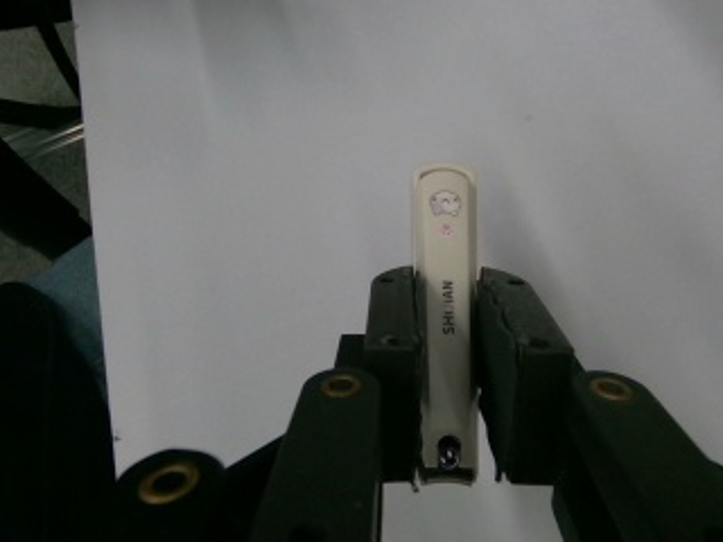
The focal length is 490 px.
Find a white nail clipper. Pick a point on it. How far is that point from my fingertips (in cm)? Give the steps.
Where the fingertips would meet: pixel (435, 308), depth ≈ 11.2 cm
White nail clipper: pixel (446, 204), depth ≈ 9.4 cm
Forward = object depth − fingertip depth = 9.4 − 11.2 = -1.8 cm
Right of the fingertips ≈ 0.1 cm
Down from the fingertips ≈ -2.1 cm
Total distance = √(forward² + right² + down²) = √((-1.8)² + 0.1² + (-2.1)²) = 2.8 cm
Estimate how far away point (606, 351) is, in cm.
14.4
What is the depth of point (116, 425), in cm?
16.7
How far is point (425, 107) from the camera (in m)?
0.186
